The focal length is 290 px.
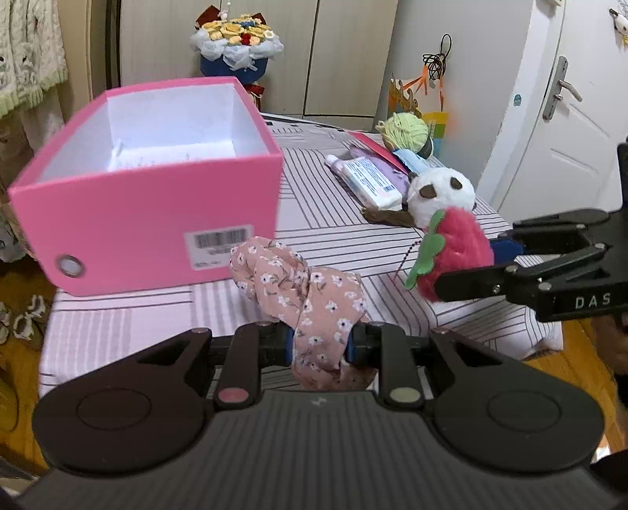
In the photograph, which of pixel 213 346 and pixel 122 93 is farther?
pixel 122 93

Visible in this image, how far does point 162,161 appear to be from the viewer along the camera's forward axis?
0.370 meters

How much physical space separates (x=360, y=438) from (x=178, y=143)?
461 mm

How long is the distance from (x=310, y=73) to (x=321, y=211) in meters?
0.911

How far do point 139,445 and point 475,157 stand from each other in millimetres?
934

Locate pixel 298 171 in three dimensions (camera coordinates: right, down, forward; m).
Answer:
(-0.027, -0.100, 0.409)

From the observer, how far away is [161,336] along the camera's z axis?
0.612ft

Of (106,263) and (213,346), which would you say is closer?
(213,346)

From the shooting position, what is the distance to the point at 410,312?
0.243 m

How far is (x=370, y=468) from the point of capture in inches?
1.49

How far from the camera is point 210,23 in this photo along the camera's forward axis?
0.610m

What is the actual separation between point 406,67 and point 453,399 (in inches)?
49.39

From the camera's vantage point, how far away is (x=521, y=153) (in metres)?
0.712

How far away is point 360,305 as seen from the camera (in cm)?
12.0

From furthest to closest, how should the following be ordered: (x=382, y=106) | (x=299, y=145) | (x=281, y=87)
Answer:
(x=382, y=106)
(x=281, y=87)
(x=299, y=145)

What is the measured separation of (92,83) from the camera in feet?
2.490

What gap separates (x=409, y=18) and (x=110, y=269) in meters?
1.305

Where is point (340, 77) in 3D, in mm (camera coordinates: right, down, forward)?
(97, -673, 1062)

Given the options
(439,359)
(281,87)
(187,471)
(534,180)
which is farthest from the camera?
(281,87)

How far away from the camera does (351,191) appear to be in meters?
0.387

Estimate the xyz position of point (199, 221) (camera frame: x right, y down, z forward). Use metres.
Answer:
(-0.079, -0.014, 0.188)

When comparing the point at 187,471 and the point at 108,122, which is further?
the point at 108,122

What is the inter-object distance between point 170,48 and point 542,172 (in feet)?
4.441
